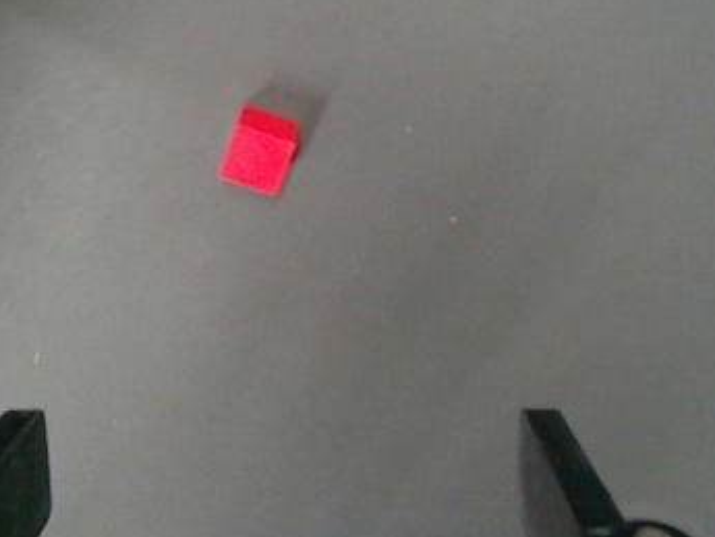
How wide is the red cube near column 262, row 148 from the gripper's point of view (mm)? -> Roughly 37 millimetres
